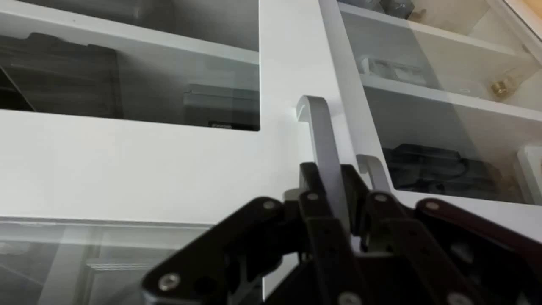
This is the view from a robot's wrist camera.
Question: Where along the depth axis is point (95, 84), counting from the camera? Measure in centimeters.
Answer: 37.9 centimeters

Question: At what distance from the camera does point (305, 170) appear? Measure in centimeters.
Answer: 15.7 centimeters

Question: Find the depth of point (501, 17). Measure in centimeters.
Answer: 73.6 centimeters

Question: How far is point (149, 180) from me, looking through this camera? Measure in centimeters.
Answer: 17.7 centimeters

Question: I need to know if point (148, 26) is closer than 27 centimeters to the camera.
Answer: no

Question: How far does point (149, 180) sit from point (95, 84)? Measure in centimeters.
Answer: 26.9 centimeters

